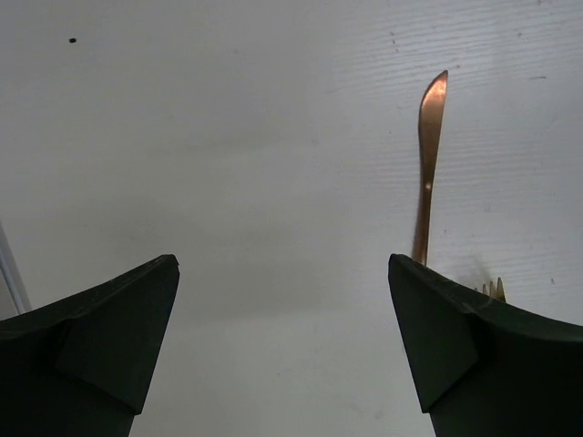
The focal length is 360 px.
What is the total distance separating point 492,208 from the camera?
25.3cm

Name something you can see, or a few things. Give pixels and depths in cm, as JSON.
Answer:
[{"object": "bench", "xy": [229, 137], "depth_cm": 24.7}, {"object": "slim copper knife", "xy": [430, 137], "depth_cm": 24.0}]

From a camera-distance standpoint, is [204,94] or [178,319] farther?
[178,319]

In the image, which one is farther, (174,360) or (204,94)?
(174,360)

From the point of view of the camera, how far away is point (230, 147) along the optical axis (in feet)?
0.817

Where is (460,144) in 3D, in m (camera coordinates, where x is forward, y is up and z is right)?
(0.241, 0.054, 0.113)

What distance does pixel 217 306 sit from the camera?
0.939 ft

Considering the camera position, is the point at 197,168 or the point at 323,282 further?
the point at 323,282

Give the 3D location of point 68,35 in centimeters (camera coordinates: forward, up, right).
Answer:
(23.3, 12.5, -14.9)

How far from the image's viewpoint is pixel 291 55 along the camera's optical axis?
23.0cm

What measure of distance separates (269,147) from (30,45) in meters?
0.173

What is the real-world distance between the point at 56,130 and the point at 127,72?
0.069 metres

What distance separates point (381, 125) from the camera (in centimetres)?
24.0

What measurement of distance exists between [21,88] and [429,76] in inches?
10.93

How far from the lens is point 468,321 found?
81mm

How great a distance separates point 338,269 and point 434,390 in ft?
0.559

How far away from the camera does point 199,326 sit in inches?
11.52

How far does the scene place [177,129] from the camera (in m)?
0.248
